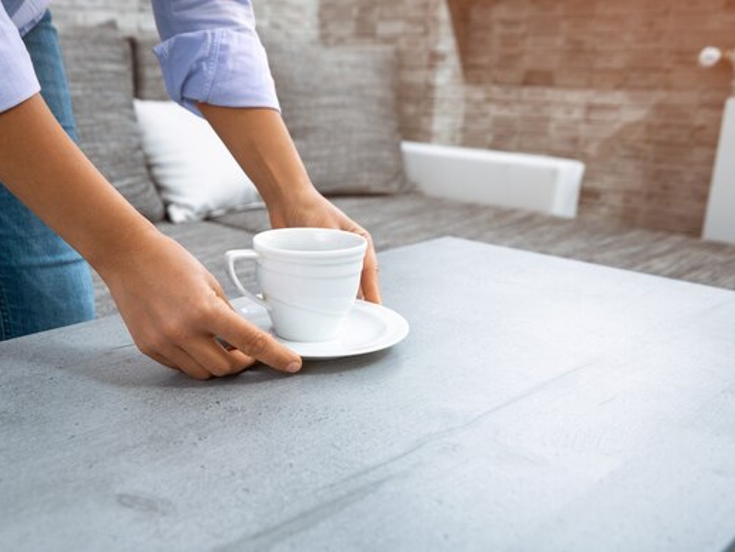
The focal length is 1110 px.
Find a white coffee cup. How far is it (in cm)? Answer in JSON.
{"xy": [304, 278], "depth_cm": 83.1}
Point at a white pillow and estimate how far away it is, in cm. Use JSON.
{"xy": [191, 164], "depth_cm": 201.4}
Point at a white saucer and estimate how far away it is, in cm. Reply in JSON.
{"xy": [351, 335], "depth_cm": 88.0}
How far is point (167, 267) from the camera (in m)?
0.816
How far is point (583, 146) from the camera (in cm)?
272.5
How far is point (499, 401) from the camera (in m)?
0.786
